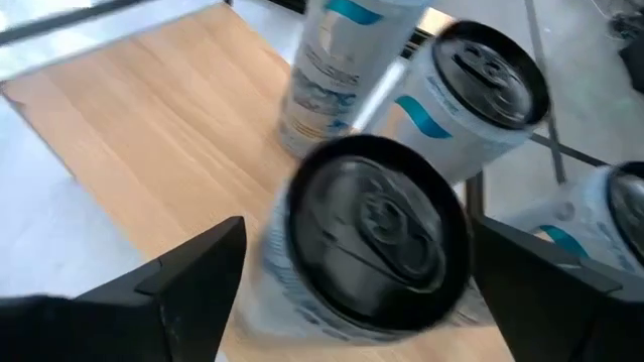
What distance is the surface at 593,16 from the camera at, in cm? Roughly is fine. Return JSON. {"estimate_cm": 294}
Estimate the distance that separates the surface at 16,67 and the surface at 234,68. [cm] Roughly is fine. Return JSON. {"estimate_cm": 15}
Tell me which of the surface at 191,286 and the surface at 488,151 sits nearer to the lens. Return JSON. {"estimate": "surface at 191,286"}
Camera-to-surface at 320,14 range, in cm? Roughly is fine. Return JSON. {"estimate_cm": 16}
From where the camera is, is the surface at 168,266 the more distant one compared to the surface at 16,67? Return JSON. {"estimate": false}
